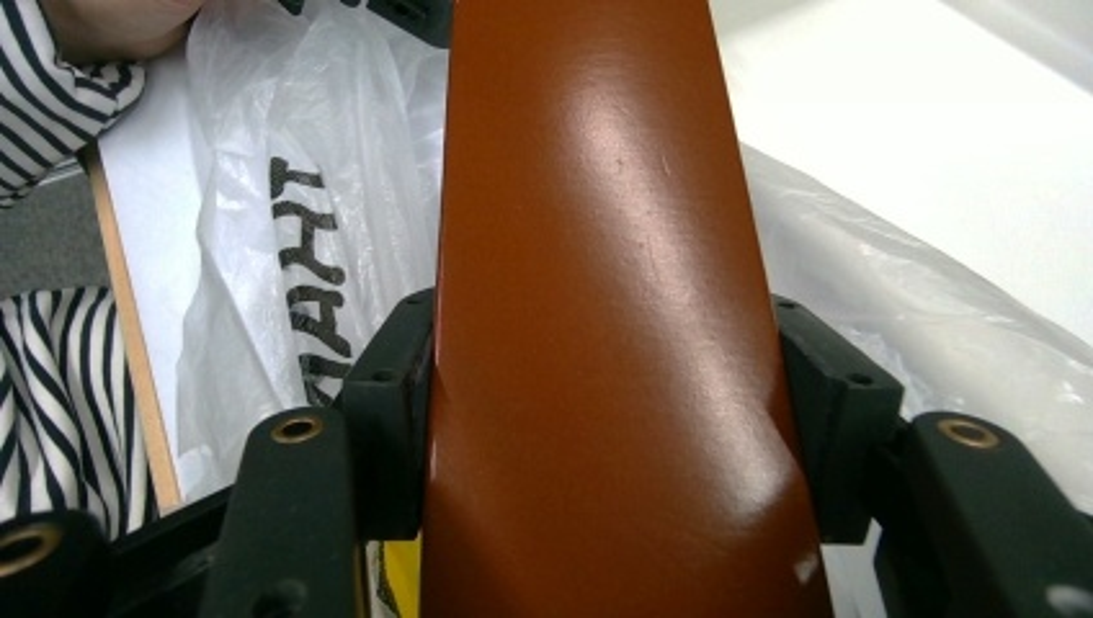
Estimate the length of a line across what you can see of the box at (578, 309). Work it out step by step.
True size ≈ 5.1 cm
Endpoints: (439, 309), (772, 309)
Size in the image = 772 - 439 = 333 px
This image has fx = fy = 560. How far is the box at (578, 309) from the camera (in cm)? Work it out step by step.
Distance = focal length × true size / size in the image = 560 × 5.1 / 333 = 8.6 cm
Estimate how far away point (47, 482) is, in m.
0.243
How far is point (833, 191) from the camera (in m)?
0.220
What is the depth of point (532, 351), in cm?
8.3
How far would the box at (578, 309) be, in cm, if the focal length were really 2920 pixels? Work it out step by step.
Distance = focal length × true size / size in the image = 2920 × 5.1 / 333 = 44.7 cm
